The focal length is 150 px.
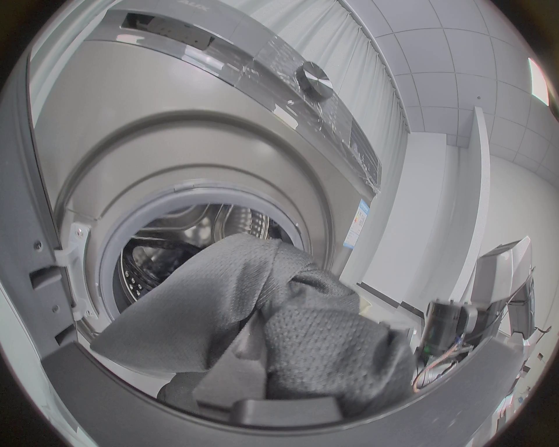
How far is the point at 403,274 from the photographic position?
1.73 meters

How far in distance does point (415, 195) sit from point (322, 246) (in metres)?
2.60

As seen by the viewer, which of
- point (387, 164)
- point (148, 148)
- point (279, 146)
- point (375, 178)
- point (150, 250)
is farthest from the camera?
point (387, 164)

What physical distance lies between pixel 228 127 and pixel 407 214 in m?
2.66

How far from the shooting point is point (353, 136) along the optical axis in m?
0.23

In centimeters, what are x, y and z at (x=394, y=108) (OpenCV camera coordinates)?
(161.6, -159.1, 143.0)

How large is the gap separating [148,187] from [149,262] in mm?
412

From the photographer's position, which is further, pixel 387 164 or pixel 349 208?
pixel 387 164

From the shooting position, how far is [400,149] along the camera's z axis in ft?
5.88

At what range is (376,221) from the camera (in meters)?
1.74

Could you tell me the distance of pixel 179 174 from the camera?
0.13m

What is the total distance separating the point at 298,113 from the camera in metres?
0.16

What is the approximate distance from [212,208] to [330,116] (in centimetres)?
37.1

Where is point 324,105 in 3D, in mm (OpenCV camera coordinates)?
(66, -166, 174)

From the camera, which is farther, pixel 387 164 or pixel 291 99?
pixel 387 164

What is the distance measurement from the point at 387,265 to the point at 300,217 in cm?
243.9

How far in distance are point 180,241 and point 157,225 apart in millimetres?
79

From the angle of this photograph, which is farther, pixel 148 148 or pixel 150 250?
pixel 150 250

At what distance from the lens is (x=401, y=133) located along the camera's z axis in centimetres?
172.4

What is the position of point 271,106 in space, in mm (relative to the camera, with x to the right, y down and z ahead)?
(-7, -129, 142)

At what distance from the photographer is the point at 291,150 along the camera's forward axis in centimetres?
17.8

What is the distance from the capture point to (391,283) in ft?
5.96

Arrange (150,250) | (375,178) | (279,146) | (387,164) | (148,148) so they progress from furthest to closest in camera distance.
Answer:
(387,164) → (150,250) → (375,178) → (279,146) → (148,148)
